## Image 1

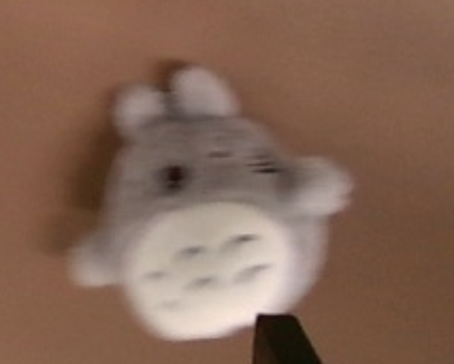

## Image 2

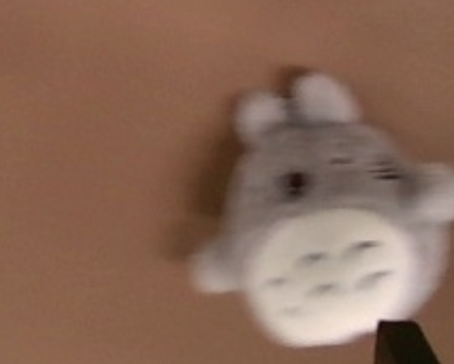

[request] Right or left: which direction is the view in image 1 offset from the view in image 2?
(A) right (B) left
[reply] (A) right
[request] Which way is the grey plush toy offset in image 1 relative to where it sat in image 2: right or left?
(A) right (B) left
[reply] (B) left
